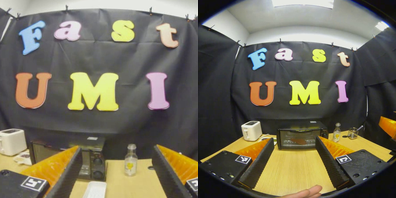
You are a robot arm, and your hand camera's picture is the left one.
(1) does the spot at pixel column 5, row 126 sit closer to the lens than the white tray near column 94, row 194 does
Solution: nope
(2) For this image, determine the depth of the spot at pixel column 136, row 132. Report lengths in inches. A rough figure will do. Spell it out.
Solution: thirty-four inches
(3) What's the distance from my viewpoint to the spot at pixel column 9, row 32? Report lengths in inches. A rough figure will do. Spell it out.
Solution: thirty-eight inches
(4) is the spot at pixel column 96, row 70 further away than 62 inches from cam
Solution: nope
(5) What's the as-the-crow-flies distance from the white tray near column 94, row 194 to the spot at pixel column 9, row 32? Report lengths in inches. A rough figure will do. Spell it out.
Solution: fifty-seven inches
